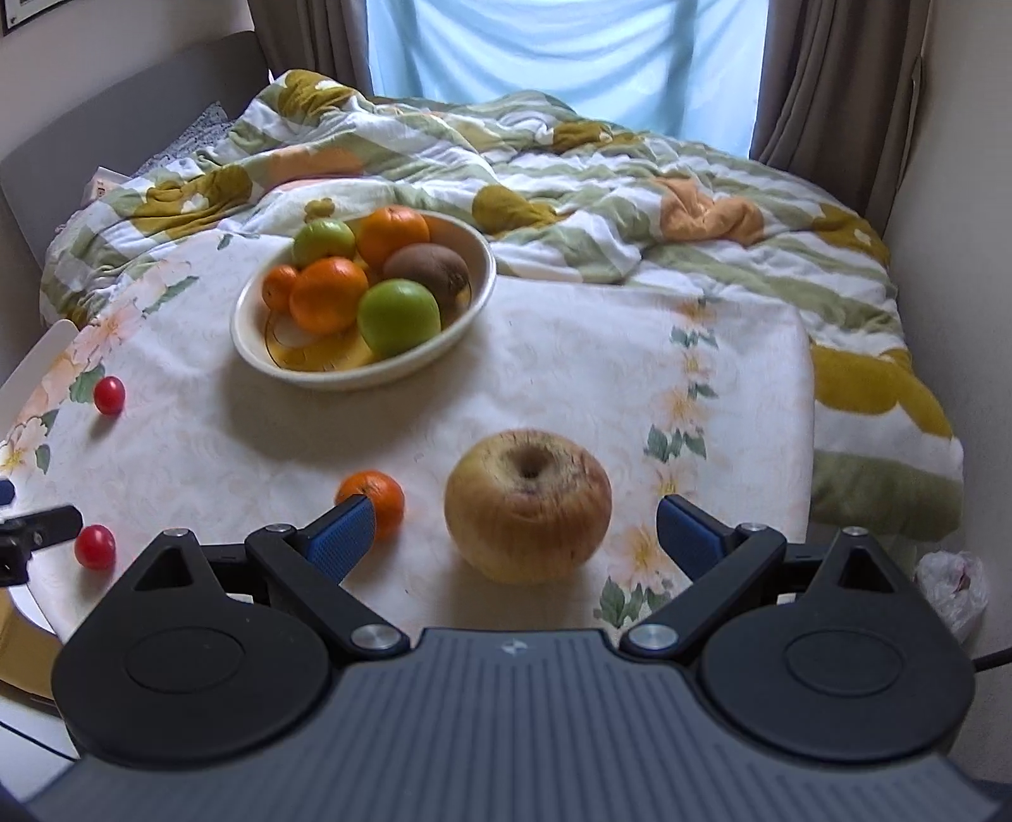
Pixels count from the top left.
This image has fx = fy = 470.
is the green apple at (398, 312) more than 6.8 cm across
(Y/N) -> N
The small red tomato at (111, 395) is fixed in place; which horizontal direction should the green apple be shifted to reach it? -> left
